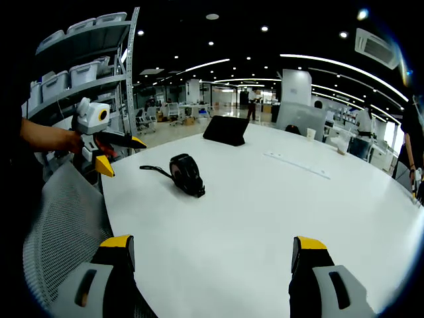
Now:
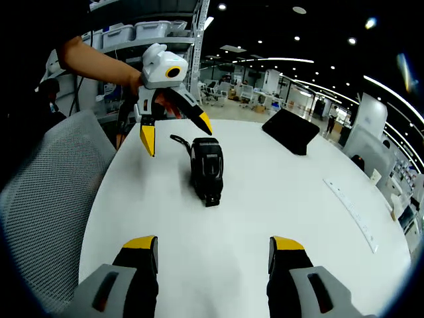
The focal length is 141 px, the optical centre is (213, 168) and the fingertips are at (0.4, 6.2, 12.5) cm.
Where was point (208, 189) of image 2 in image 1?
[194, 187]
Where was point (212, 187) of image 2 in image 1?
[195, 183]
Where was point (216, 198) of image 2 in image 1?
[201, 189]
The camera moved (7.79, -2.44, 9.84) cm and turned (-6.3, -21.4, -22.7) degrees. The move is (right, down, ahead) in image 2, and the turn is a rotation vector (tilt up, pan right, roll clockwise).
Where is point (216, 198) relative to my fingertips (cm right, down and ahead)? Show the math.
Match in image 1: (201, 189)
Lens distortion: small
Without the rotation = (201, 189) rotated by (6.3, 21.4, 22.7) degrees = (249, 178)
Shift in x = 249 − 216 = 33 px
Pixels from centre = 249 − 213 = 36 px
Depth = (focal length × move right − pixels from centre × move ahead) / shift = (141 × 7.79 − 36 × 9.84) / 33 = (1098.39 − 354.24) / 33 = 744.15 / 33 = 22.6 cm
Right of the camera = (x − centre x) × depth / focal length = (216 − 213) × 22.6 / 141 = 0.5 cm
Down from the camera = (y − centre y) × depth / focal length = (198 − 168) × 22.6 / 141 = 4.8 cm
Offset = (right, down, depth) − fingertips = (0.5, 4.8, 22.6) − (0.4, 6.2, 12.5) = (0.1, -1.4, 10.1) cm
Would the fingertips close on that exact spot? no
